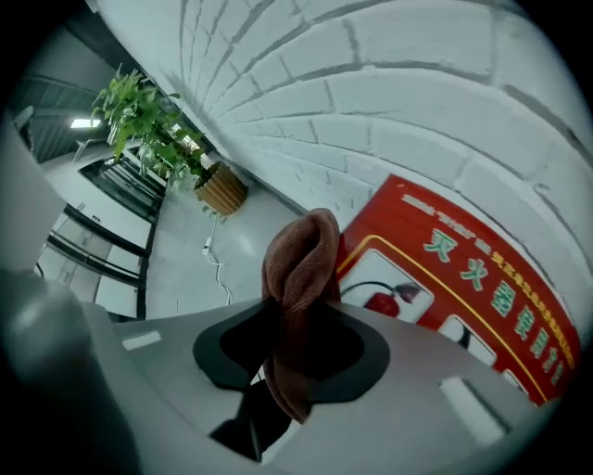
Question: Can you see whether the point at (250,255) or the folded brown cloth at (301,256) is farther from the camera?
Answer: That would be the point at (250,255).

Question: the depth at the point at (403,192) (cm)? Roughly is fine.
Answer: It's roughly 11 cm from the lens.

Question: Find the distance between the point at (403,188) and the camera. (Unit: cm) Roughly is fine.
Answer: About 11 cm from the camera.

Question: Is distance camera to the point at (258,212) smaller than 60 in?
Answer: yes

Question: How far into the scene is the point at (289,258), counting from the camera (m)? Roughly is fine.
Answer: That's 0.10 m.

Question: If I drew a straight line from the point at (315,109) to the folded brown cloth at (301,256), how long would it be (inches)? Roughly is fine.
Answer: Close to 9 in.

